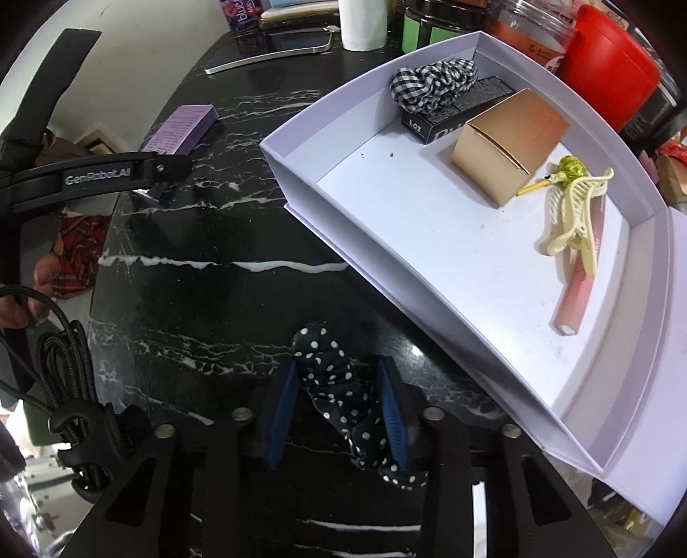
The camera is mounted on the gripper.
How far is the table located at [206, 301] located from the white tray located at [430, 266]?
12.6 cm.
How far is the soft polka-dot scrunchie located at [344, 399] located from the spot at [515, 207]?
15.0 cm.
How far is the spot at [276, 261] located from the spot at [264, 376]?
6.2 cm.
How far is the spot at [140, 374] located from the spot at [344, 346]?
13.9 cm.
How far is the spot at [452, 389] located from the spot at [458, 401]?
0.8 cm.
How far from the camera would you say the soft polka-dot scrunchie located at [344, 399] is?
10.7 cm.
